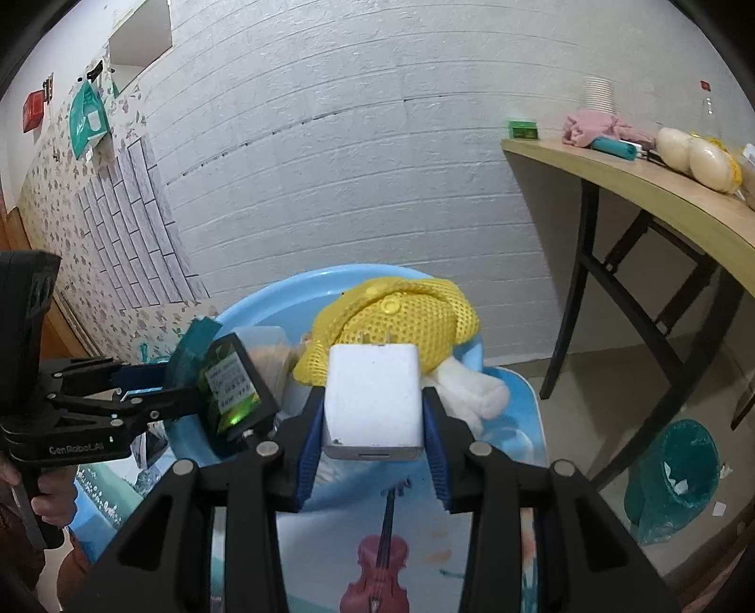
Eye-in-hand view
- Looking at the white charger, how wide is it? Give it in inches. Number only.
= 1.5
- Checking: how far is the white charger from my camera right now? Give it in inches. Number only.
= 4.2
